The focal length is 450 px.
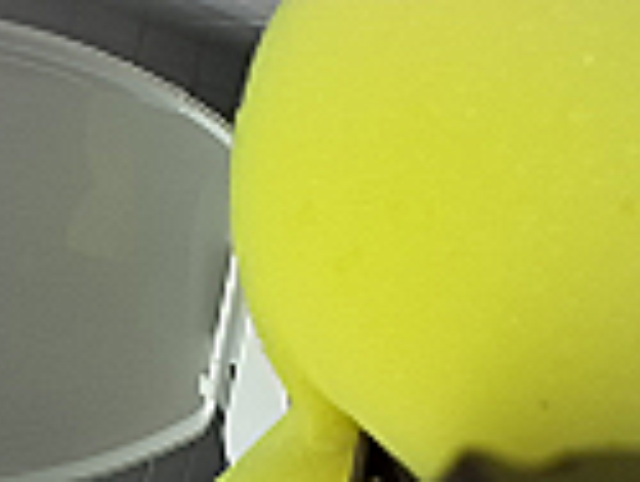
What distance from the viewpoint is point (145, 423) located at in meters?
0.420

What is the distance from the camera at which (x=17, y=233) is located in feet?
1.150

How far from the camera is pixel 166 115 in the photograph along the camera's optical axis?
37.9cm

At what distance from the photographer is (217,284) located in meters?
0.428

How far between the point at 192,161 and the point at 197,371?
7.87 inches

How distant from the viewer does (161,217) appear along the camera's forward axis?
0.397 metres

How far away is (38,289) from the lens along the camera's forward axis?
0.364 m

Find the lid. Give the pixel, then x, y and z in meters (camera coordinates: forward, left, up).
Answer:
(48, 258), at (0.364, 0.218, -0.014)

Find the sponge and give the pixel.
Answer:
(504,233)

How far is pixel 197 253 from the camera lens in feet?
1.365

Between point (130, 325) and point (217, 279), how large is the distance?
0.085 meters

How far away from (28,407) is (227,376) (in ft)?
0.538

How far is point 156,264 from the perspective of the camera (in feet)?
1.319

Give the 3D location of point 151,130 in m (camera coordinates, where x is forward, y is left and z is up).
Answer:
(0.378, 0.141, 0.092)

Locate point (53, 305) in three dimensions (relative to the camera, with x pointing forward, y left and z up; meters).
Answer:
(0.371, 0.218, -0.053)

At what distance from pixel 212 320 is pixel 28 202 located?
182 millimetres
